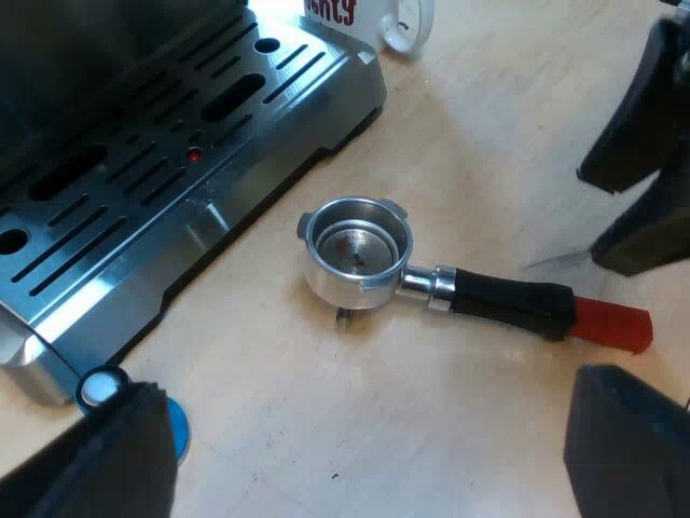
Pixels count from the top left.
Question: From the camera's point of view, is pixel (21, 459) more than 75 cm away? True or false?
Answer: false

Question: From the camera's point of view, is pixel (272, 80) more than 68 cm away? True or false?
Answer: false

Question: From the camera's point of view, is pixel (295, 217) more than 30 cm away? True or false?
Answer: true

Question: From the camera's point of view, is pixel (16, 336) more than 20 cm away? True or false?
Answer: true

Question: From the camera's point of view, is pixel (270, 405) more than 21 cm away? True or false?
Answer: true

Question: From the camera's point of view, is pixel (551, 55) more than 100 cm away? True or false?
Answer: false

